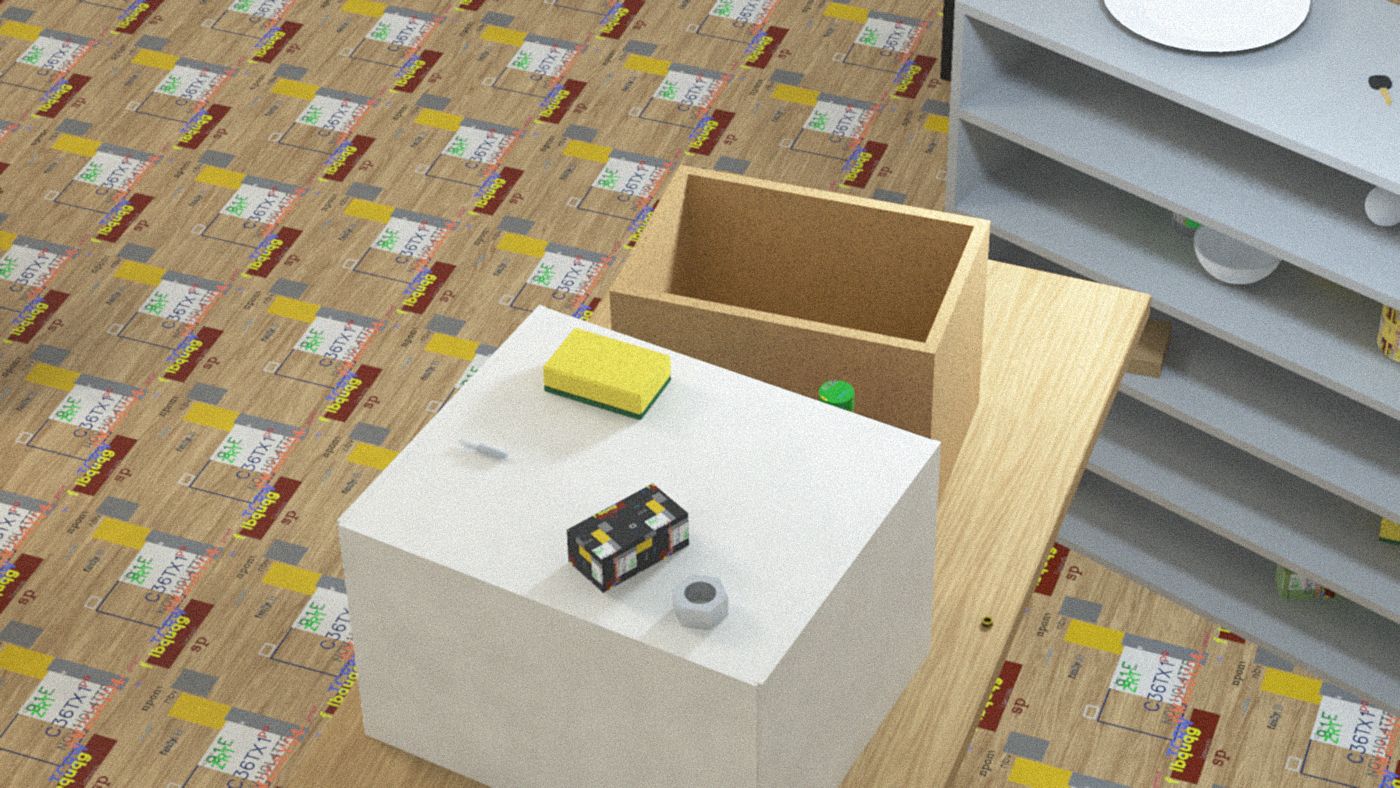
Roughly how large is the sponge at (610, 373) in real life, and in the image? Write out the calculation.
Physical size ~ 9.9 cm
Endpoints: (551, 356), (663, 390)
Size in the image = sqrt((663 - 551)**2 + (390 - 356)**2) = 117 px
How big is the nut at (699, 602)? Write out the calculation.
Physical size ~ 4.1 cm
Endpoints: (673, 602), (727, 602)
Size in the image = 727 - 673 = 54 px
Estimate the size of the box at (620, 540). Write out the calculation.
Physical size ~ 9.7 cm
Endpoints: (574, 566), (682, 508)
Size in the image = sqrt((682 - 574)**2 + (566 - 508)**2) = 123 px
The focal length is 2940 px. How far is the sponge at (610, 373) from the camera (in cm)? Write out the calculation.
Distance from the camera = focal length * physical size / size in the image = 2940 * 9.9 / 117 = 248.8 cm
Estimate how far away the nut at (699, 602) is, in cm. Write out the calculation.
Distance from the camera = focal length * physical size / size in the image = 2940 * 4.1 / 54 = 223.2 cm
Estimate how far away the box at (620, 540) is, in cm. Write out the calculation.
Distance from the camera = focal length * physical size / size in the image = 2940 * 9.7 / 123 = 231.9 cm
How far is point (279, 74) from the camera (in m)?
4.679
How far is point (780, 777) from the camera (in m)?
2.327
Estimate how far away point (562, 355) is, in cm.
247.7
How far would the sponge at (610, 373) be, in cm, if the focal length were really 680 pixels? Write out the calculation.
Distance from the camera = focal length * physical size / size in the image = 680 * 9.9 / 117 = 57.5 cm
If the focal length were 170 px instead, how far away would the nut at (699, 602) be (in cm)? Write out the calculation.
Distance from the camera = focal length * physical size / size in the image = 170 * 4.1 / 54 = 12.9 cm
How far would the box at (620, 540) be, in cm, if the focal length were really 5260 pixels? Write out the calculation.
Distance from the camera = focal length * physical size / size in the image = 5260 * 9.7 / 123 = 414.8 cm
